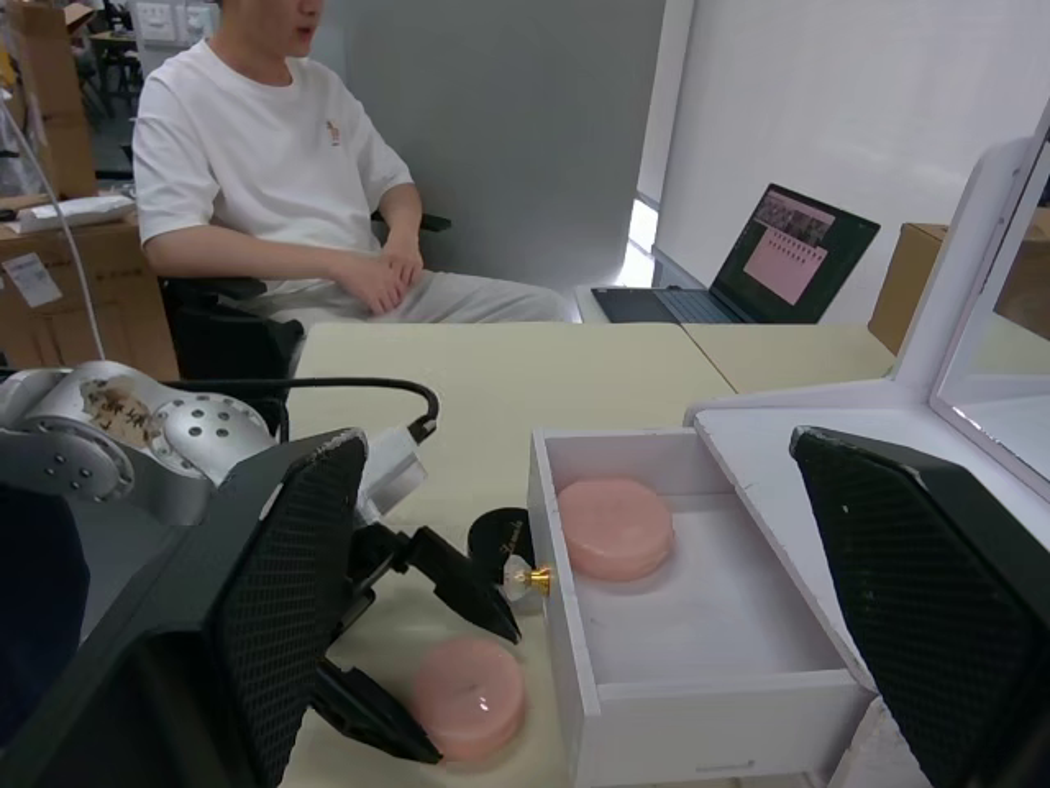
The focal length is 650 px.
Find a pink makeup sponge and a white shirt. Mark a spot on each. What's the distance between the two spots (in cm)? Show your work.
Pink makeup sponge: at (617, 529), depth ~ 28.6 cm
White shirt: at (289, 164), depth ~ 107.3 cm
Gap in the image plane ~ 61.5 cm
Depth gap = 107.3 - 28.6 = 78.7 cm
Straight-line distance = sqrt(gap in the image plane**2 + depth gap**2) = sqrt(61.5**2 + 78.7**2) = 99.9 cm
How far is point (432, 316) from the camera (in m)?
1.204
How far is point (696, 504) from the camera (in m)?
0.324
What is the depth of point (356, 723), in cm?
26.6
